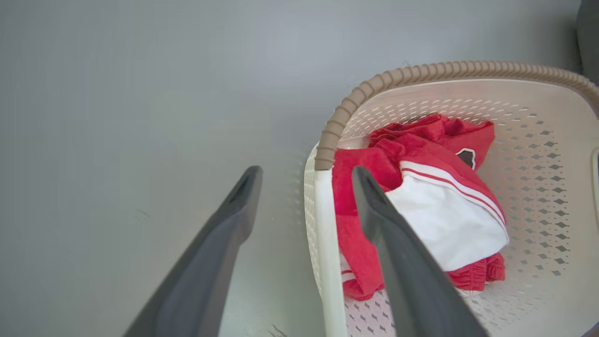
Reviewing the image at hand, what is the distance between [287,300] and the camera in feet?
0.84

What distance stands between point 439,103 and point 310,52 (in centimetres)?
15.7

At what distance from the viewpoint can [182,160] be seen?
23.9 cm

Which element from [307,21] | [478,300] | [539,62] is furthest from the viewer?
[539,62]

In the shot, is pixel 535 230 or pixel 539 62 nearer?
pixel 535 230

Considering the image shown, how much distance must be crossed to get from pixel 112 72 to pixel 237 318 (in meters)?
0.29

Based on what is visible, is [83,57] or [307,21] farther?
[307,21]

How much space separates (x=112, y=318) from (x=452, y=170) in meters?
0.36

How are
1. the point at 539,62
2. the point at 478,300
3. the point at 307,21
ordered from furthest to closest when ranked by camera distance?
the point at 539,62, the point at 307,21, the point at 478,300

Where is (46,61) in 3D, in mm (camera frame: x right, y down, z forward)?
(-253, -100, 214)

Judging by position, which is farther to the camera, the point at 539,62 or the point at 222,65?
the point at 539,62

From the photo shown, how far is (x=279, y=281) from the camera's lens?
0.25 metres

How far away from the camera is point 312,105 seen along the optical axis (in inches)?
10.86

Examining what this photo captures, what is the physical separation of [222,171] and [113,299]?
0.542ft

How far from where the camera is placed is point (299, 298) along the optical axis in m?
0.26

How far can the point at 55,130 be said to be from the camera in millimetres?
213

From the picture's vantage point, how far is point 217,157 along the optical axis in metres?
0.25

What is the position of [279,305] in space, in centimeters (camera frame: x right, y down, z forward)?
(-2.0, 16.3, 25.3)

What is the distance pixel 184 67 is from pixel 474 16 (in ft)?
1.45

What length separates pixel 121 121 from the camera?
227 millimetres

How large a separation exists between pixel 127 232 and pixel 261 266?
14.0 cm

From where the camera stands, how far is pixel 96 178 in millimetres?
219

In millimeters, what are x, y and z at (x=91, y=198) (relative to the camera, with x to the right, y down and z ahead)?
(-202, 37, 217)
